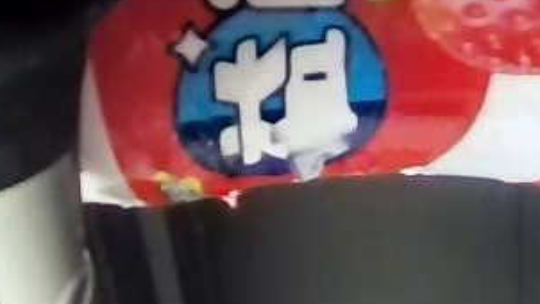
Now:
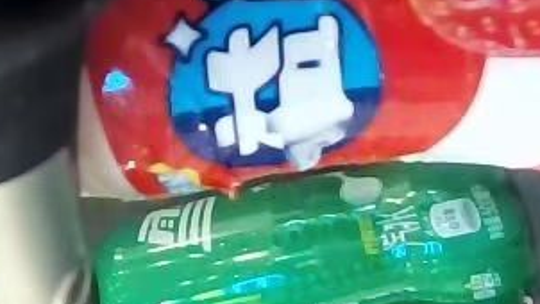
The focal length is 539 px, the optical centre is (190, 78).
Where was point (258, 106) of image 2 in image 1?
moved
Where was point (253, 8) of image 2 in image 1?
moved
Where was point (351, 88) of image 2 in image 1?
moved
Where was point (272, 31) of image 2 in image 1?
moved
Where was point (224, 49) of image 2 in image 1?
moved
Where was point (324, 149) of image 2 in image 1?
moved
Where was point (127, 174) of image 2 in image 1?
on the gripper
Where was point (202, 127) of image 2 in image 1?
moved
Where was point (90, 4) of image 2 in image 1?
on the gripper
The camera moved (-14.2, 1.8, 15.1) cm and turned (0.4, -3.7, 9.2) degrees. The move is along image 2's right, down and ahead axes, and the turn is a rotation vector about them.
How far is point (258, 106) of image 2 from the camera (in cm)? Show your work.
Match in image 1: it moved, so can't triangulate
Estimated depth ~ 8.0 cm
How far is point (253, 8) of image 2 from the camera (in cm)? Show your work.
Match in image 1: it moved, so can't triangulate
Estimated depth ~ 7.8 cm
